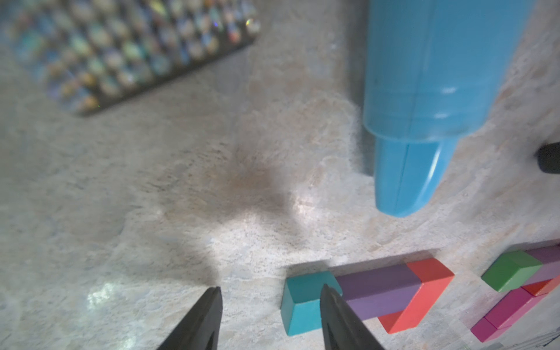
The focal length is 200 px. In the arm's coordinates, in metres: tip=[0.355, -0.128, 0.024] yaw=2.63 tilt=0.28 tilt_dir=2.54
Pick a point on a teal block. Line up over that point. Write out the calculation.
Teal block: at (300, 311)
Spot straight below the gripper: (267, 272)
Error right in the picture ~ 0.015 m
Error up in the picture ~ -0.018 m
Picture right, in the arm's axes = (cos(yaw), sin(yaw)) = (cos(2.63), sin(2.63)) = (-0.872, 0.490)
Picture up, in the arm's axes = (-sin(yaw), cos(yaw)) = (-0.490, -0.872)
Move = error right * picture right + error up * picture up = 0.015 * (-0.872, 0.490) + (-0.018) * (-0.490, -0.872) = (-0.004, 0.023) m
Target = tip + move = (0.355, -0.128) + (-0.004, 0.023) = (0.351, -0.105) m
Length of the move = sqrt((-0.004)**2 + 0.023**2) = 0.023 m
Lined up before the move (within 0.02 m)? 0.023 >= 0.02, so no
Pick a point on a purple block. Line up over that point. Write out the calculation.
Purple block: at (380, 290)
Spot straight below the gripper: (267, 272)
Error right in the picture ~ 0.066 m
Error up in the picture ~ -0.019 m
Picture right, in the arm's axes = (cos(yaw), sin(yaw)) = (cos(2.63), sin(2.63)) = (-0.872, 0.490)
Picture up, in the arm's axes = (-sin(yaw), cos(yaw)) = (-0.490, -0.872)
Move = error right * picture right + error up * picture up = 0.066 * (-0.872, 0.490) + (-0.019) * (-0.490, -0.872) = (-0.048, 0.049) m
Target = tip + move = (0.355, -0.128) + (-0.048, 0.049) = (0.307, -0.079) m
Length of the move = sqrt((-0.048)**2 + 0.049**2) = 0.069 m
Lined up before the move (within 0.02 m)? 0.069 >= 0.02, so no
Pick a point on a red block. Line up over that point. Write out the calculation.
Red block: at (432, 272)
Spot straight below the gripper: (267, 272)
Error right in the picture ~ 0.112 m
Error up in the picture ~ -0.023 m
Picture right, in the arm's axes = (cos(yaw), sin(yaw)) = (cos(2.63), sin(2.63)) = (-0.872, 0.490)
Picture up, in the arm's axes = (-sin(yaw), cos(yaw)) = (-0.490, -0.872)
Move = error right * picture right + error up * picture up = 0.112 * (-0.872, 0.490) + (-0.023) * (-0.490, -0.872) = (-0.086, 0.075) m
Target = tip + move = (0.355, -0.128) + (-0.086, 0.075) = (0.269, -0.053) m
Length of the move = sqrt((-0.086)**2 + 0.075**2) = 0.114 m
Lined up before the move (within 0.02 m)? 0.114 >= 0.02, so no
